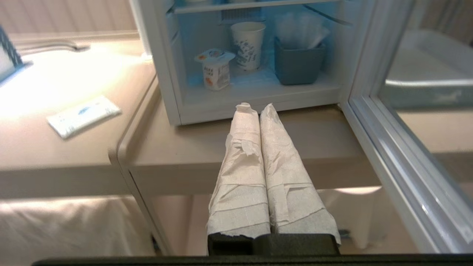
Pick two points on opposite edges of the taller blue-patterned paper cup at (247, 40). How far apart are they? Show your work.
Real size ~ 10.0 cm
Opposite edges: (247, 21), (247, 70)
Size in pixels = 70 - 21 = 49 px
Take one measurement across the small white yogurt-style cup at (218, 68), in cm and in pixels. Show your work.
Real size ~ 7.8 cm
Opposite edges: (211, 48), (226, 86)
Size in pixels = sqrt((226 - 211)**2 + (86 - 48)**2) = 41 px
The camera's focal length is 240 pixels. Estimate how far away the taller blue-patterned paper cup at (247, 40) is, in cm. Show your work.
Distance = focal length * real size / size in pixels = 240 * 10.0 / 49 = 49.0 cm
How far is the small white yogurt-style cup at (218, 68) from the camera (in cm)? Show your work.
Distance = focal length * real size / size in pixels = 240 * 7.8 / 41 = 45.7 cm
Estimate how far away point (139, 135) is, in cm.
45.1
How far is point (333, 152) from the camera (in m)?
0.415
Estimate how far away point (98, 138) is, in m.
0.461
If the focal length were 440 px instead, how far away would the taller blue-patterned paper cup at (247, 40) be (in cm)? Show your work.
Distance = focal length * real size / size in pixels = 440 * 10.0 / 49 = 89.8 cm
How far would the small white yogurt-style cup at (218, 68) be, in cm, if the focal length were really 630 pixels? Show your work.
Distance = focal length * real size / size in pixels = 630 * 7.8 / 41 = 119.9 cm
